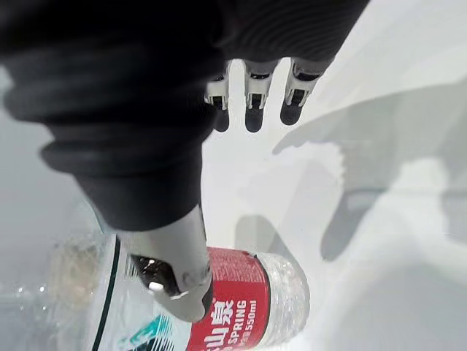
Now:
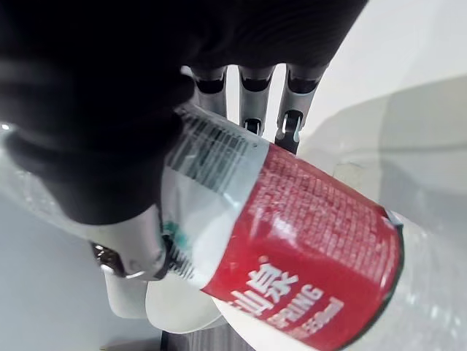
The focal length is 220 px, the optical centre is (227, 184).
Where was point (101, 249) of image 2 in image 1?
on the gripper
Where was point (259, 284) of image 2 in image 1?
moved
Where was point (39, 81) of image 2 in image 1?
on the gripper
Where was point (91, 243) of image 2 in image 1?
on the gripper
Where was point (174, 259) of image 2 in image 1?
on the gripper
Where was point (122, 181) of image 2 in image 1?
on the gripper
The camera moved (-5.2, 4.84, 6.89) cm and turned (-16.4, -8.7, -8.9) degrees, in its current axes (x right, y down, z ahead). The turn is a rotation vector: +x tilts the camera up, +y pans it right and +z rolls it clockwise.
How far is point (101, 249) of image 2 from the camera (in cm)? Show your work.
Same point in image 1: it moves with the camera, so can't triangulate
Estimated depth ≈ 6.5 cm
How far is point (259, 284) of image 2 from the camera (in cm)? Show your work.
Same point in image 1: it moved, so can't triangulate
Estimated depth ≈ 7.5 cm
